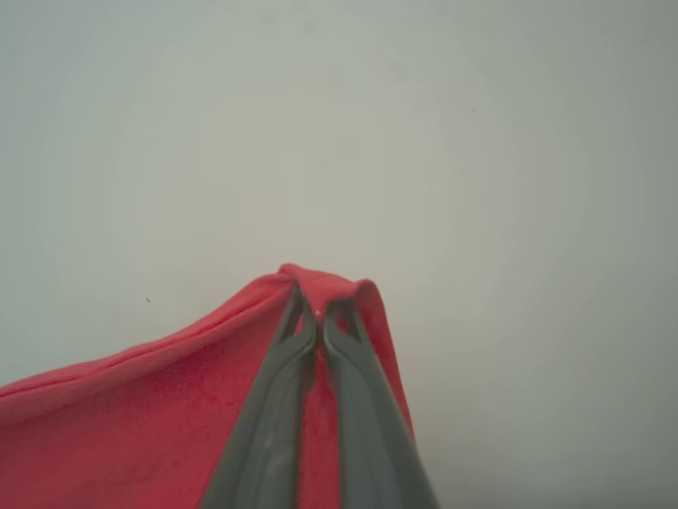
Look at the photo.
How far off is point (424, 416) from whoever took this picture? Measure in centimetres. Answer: 36.6 centimetres
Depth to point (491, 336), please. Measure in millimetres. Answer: 341 millimetres
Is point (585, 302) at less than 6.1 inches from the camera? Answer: no
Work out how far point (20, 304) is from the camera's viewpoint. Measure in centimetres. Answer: 48.3 centimetres
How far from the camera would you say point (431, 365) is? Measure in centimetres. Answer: 35.7 centimetres
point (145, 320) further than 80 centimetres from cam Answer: no
